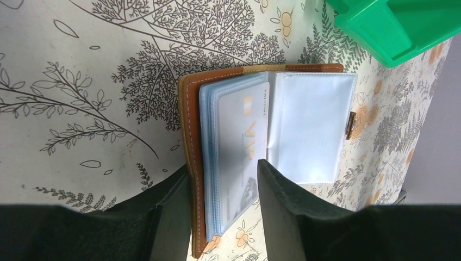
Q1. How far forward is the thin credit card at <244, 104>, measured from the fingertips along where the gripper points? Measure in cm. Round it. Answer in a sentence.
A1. The thin credit card at <244, 104> lies ahead of the gripper tips, along the gripper axis, by 2 cm.

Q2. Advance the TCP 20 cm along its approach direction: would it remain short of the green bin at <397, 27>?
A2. No.

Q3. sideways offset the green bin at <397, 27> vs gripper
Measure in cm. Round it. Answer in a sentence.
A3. Relative to the jaws, the side-to-side position of the green bin at <397, 27> is 13 cm right.

